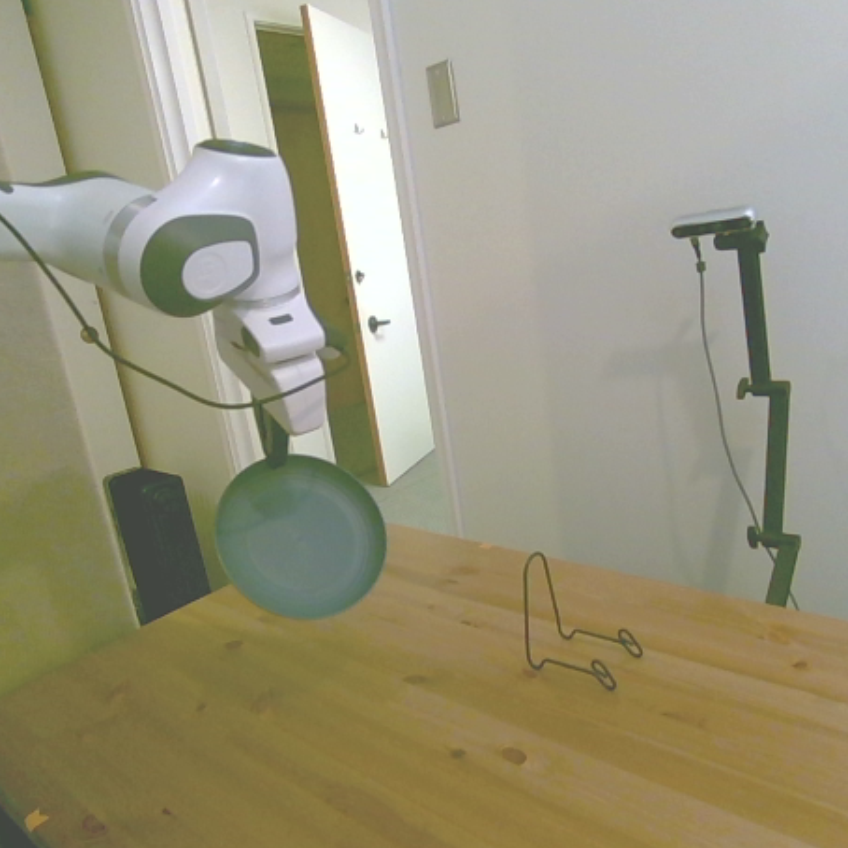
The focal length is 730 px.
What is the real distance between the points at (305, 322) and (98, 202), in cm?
19.5
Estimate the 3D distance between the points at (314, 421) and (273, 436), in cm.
10.5
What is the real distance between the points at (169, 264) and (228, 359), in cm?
23.6
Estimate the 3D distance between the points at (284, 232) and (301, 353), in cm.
11.0
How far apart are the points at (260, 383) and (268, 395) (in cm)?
1.8
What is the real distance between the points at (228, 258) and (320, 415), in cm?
17.4
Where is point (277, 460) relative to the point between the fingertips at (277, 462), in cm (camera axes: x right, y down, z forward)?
0.4, -0.3, -1.4
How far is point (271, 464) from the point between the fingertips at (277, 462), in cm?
1.6
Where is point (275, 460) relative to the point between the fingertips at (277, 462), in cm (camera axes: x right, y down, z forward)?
0.2, -0.3, -1.6
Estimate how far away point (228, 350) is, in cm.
79.7
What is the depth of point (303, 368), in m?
0.692
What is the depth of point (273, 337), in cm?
67.5
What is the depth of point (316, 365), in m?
0.700
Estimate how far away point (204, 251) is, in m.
0.591
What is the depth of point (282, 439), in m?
0.812
